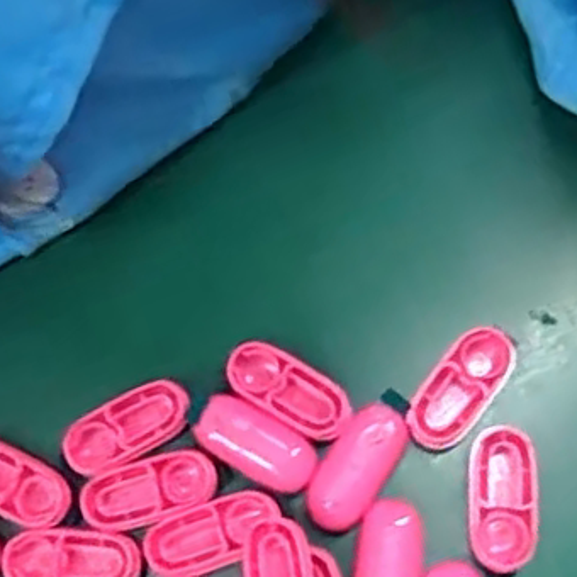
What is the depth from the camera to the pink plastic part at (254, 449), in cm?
25.5
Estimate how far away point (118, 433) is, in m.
0.257
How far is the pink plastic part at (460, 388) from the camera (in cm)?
25.0
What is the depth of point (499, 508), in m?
0.239
